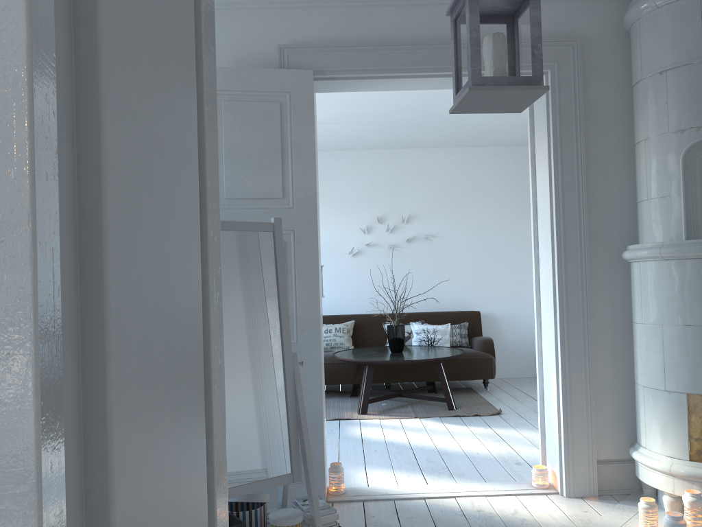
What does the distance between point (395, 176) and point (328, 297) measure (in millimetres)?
1669

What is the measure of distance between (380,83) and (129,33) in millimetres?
3215

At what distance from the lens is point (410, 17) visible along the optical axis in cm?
337

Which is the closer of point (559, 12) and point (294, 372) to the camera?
point (294, 372)

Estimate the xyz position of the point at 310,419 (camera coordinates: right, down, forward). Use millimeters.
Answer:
(-213, 769, 3227)

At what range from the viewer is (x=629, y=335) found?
11.0ft

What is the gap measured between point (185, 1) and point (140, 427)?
34 cm

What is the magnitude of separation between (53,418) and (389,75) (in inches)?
131

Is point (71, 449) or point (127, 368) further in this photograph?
point (127, 368)

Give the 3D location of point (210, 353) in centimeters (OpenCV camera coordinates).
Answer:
(-13, 7, 57)

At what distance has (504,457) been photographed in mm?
4073

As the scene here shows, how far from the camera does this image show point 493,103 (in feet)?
5.89

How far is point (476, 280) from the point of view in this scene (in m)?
7.35

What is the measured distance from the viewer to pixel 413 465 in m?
3.95

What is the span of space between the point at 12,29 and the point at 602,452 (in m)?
3.63

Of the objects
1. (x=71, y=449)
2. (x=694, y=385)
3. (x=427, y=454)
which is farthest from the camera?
(x=427, y=454)

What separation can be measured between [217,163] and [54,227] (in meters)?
0.35

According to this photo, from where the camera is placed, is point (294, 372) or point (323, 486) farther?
point (323, 486)

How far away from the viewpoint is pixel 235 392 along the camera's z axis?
8.11ft

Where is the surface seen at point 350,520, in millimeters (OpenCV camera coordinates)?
(-2, 1240, 3068)

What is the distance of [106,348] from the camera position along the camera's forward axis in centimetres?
31

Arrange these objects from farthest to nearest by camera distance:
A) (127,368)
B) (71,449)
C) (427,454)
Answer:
1. (427,454)
2. (127,368)
3. (71,449)

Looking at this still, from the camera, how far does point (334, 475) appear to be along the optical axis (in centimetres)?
340
